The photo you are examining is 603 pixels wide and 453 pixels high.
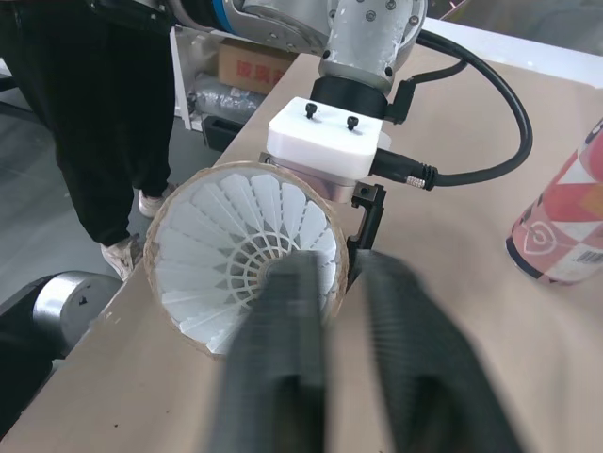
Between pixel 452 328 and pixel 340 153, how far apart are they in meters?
0.103

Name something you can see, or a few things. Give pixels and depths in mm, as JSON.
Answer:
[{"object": "shuttlecock", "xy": [246, 251], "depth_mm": 157}]

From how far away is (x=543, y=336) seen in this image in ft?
0.848

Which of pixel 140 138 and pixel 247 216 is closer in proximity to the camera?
pixel 247 216

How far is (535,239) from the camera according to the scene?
27.7 cm

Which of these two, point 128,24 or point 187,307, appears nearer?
point 187,307

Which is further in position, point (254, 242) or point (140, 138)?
point (140, 138)

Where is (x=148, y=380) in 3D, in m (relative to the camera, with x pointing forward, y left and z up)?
(0.224, 0.095, -0.095)

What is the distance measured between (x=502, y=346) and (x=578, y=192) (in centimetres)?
11.5

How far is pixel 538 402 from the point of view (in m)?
0.230

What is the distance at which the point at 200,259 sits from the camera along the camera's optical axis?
14.9 centimetres

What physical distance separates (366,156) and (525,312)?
20.1cm

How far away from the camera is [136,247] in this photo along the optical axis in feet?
3.407

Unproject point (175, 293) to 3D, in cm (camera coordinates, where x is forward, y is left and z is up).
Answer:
(14.0, 4.9, -2.5)

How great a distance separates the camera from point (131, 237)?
103.6cm

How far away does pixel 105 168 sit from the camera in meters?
0.865

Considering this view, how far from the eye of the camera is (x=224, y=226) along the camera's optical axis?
15.0 cm

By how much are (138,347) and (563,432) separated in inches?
10.63
